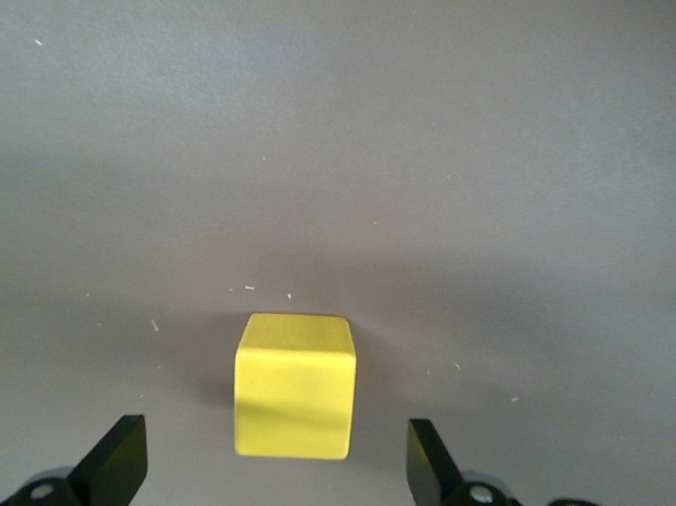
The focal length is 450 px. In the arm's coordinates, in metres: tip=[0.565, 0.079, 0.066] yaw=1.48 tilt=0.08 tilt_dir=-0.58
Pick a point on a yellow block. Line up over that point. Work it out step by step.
Yellow block: pixel (293, 384)
Spot straight below the gripper: (285, 400)
Gap right in the picture ≈ 0.002 m
Gap up in the picture ≈ 0.006 m
Picture right, in the arm's axes = (cos(yaw), sin(yaw)) = (cos(1.48), sin(1.48)) = (0.091, 0.996)
Picture up, in the arm's axes = (-sin(yaw), cos(yaw)) = (-0.996, 0.091)
Move = gap right · picture right + gap up · picture up = 0.002 · (0.091, 0.996) + 0.006 · (-0.996, 0.091) = (-0.006, 0.003) m
Goal = tip + move = (0.565, 0.079) + (-0.006, 0.003) = (0.559, 0.082) m
Length of the move = √((-0.006)² + 0.003²) = 0.007 m
Lined up to begin with (within 0.02 m)? 0.007 < 0.02, so yes
